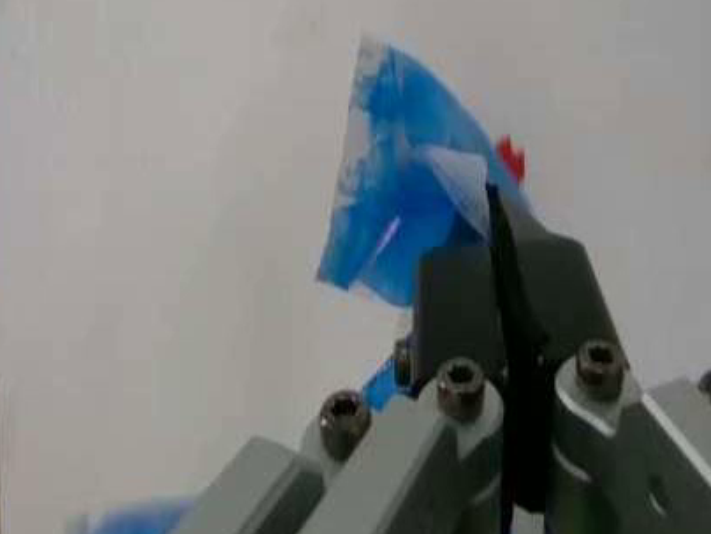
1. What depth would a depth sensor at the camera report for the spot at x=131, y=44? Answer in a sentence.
The depth is 31 in.
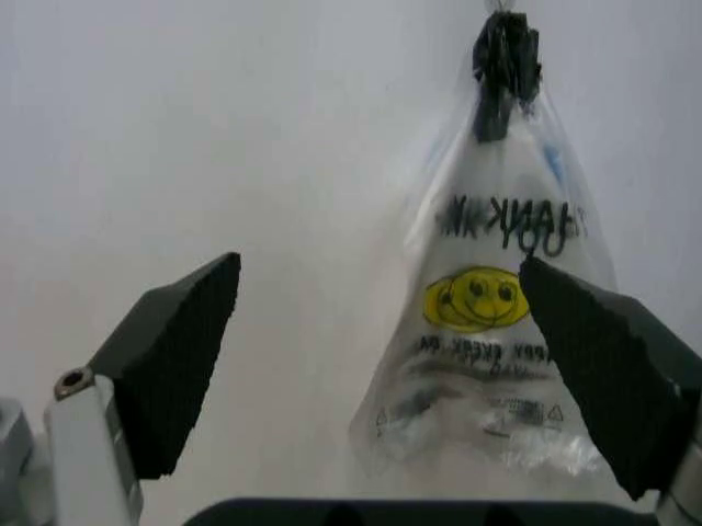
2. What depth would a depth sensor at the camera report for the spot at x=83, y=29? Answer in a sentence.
The depth is 14 in.
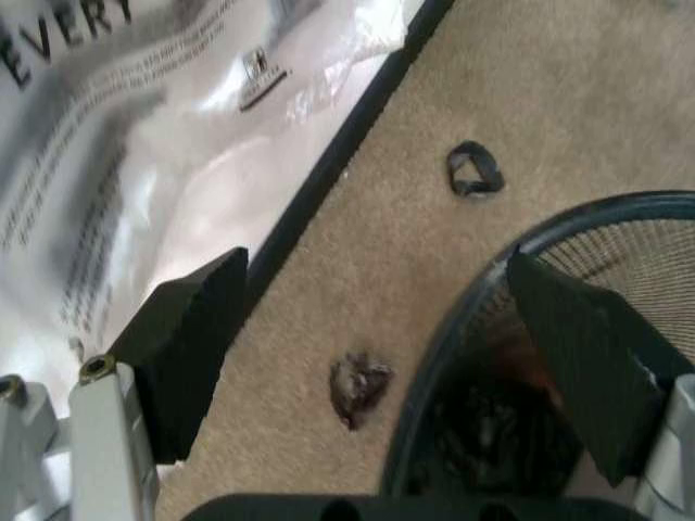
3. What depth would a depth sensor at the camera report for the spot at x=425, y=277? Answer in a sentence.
The depth is 17 in.
